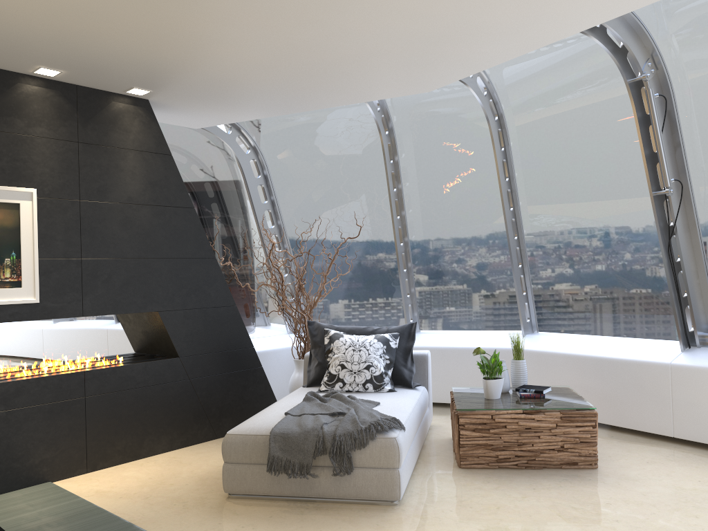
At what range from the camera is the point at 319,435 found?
3.74 m

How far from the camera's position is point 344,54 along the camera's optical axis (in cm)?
417

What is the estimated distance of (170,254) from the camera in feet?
16.8

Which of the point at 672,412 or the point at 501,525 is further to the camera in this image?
the point at 672,412

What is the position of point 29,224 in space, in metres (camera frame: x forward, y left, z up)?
(4.29, 2.27, 0.29)

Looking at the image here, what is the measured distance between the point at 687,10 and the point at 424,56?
182 cm

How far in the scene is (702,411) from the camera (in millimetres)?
4581

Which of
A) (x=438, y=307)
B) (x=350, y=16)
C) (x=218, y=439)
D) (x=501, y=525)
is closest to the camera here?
(x=501, y=525)

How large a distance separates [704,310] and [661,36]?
2156 millimetres

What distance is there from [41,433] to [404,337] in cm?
290

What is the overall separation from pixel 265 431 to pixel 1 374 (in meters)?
2.10

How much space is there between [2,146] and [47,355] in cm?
154

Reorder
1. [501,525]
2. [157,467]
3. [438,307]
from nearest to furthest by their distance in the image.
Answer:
1. [501,525]
2. [157,467]
3. [438,307]

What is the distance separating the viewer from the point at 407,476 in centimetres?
391

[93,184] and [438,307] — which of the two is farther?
[438,307]

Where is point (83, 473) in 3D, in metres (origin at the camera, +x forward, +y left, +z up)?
(4.52, 2.00, -1.53)

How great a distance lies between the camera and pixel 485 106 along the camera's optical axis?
563 centimetres

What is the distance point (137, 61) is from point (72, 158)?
95cm

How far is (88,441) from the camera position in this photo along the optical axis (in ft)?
15.0

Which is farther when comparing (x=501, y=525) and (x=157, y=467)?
(x=157, y=467)

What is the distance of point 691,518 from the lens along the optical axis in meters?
3.36

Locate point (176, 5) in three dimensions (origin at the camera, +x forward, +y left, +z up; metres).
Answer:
(3.34, 0.97, 1.42)

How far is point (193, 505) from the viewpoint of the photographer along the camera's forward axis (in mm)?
3813
